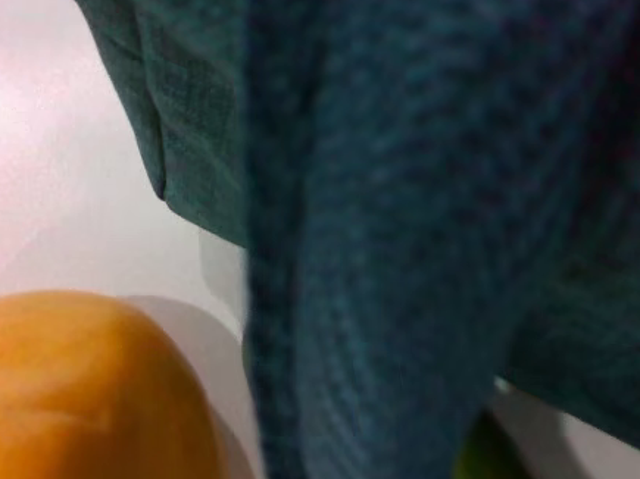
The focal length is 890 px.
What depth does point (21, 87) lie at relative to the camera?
0.244 meters

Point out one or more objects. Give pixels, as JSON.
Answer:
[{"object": "pear", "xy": [44, 431]}]

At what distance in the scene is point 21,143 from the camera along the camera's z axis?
24.1 centimetres

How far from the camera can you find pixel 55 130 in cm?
24.1

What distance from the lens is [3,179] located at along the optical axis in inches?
9.41
